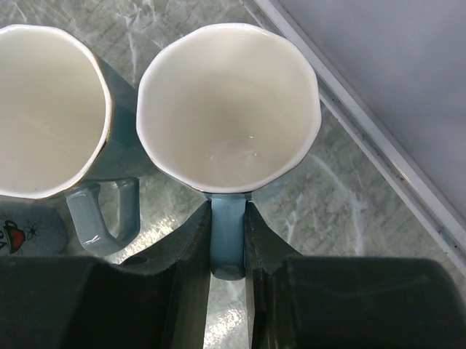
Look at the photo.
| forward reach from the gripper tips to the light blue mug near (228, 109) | 4.1 cm |
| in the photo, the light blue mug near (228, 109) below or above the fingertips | above |
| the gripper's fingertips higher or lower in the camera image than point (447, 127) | lower |
